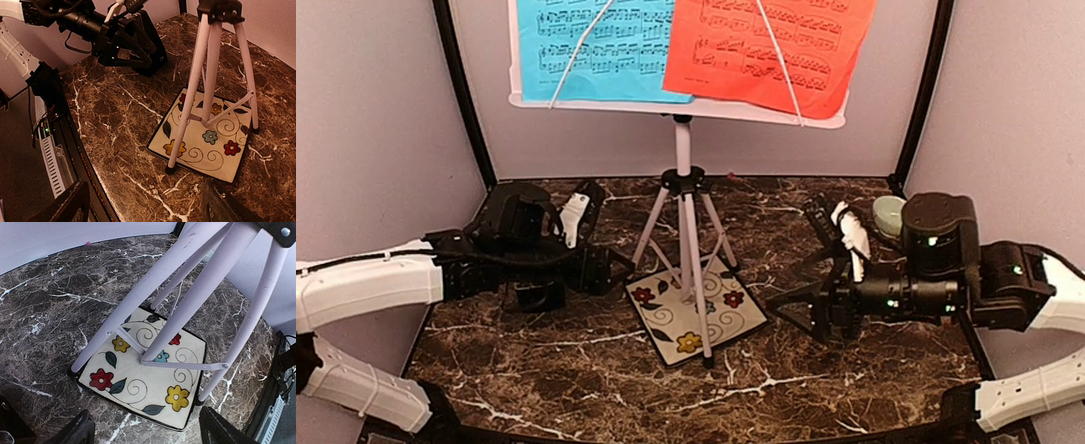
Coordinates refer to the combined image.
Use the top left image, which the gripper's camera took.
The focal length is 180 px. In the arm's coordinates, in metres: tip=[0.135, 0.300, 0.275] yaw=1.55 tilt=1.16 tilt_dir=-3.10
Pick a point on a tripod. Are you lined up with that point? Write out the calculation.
Tripod: at (210, 68)
Where the gripper would land if lowered vertically: (167, 214)
Offset right in the image ≈ 0.091 m
Offset up in the image ≈ 0.181 m
Image right, in the arm's axes = (cos(yaw), sin(yaw)) = (cos(1.55), sin(1.55)) = (0.021, 1.000)
Image up, in the arm's axes = (-sin(yaw), cos(yaw)) = (-1.000, 0.021)
Move = offset right × image right + offset up × image up = 0.091 × (0.021, 1.000) + 0.181 × (-1.000, 0.021) = (-0.179, 0.095) m
Goal = tip + move = (0.135, 0.300) + (-0.179, 0.095) = (-0.044, 0.395) m
Length of the move = √((-0.179)² + 0.095²) = 0.203 m
Lined up (within 0.02 m)? 0.203 ≥ 0.02, so no
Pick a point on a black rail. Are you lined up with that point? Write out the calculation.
Black rail: at (63, 144)
Where the gripper would land if lowered vertically: (167, 214)
Offset right in the image ≈ -0.276 m
Offset up in the image ≈ 0.176 m
Image right, in the arm's axes = (cos(yaw), sin(yaw)) = (cos(1.55), sin(1.55)) = (0.021, 1.000)
Image up, in the arm's axes = (-sin(yaw), cos(yaw)) = (-1.000, 0.021)
Move = offset right × image right + offset up × image up = -0.276 × (0.021, 1.000) + 0.176 × (-1.000, 0.021) = (-0.182, -0.272) m
Goal = tip + move = (0.135, 0.300) + (-0.182, -0.272) = (-0.047, 0.028) m
Length of the move = √((-0.182)² + (-0.272)²) = 0.327 m
Lined up (within 0.02 m)? 0.327 ≥ 0.02, so no
